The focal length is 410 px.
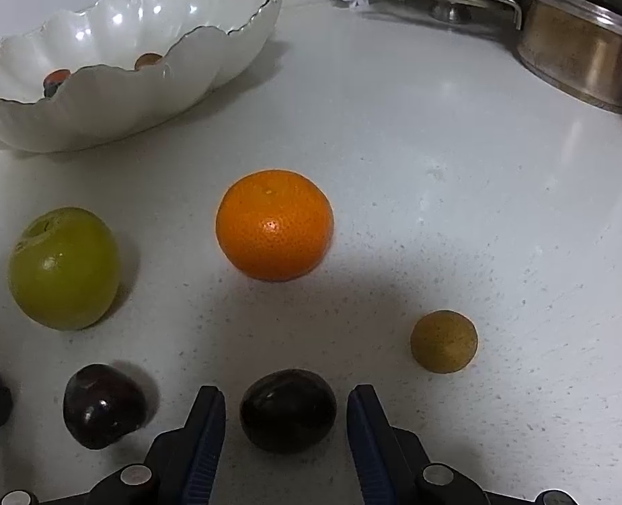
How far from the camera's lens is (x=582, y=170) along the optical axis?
22.7 centimetres

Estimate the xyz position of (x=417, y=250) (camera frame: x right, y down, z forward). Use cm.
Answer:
(4.7, -0.1, 17.9)

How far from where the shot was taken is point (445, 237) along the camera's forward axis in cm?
18.4

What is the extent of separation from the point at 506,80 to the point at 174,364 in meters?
0.343

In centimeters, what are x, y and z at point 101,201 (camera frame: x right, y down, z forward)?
(-11.5, -3.0, 20.8)

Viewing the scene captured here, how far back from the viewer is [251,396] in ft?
0.372

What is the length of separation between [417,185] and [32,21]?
0.430 metres

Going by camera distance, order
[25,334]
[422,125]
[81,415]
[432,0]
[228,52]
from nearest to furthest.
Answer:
[81,415], [25,334], [228,52], [422,125], [432,0]

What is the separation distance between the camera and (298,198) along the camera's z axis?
0.151 metres

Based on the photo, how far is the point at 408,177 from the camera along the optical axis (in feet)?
0.703

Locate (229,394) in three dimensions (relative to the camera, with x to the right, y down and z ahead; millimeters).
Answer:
(-28, 49, 134)

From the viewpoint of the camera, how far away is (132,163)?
0.231m

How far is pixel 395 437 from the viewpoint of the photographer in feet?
0.292

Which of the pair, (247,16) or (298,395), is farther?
(247,16)

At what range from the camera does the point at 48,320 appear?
13.1 cm

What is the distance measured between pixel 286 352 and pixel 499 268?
3.97 inches

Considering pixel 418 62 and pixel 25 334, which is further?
pixel 418 62

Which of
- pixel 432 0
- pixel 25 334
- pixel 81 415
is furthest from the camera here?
pixel 432 0

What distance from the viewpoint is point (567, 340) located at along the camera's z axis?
0.145 m

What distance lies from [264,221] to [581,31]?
0.328 metres

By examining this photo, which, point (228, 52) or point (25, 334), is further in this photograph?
point (228, 52)

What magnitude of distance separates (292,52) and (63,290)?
0.301 meters

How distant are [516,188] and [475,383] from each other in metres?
0.125
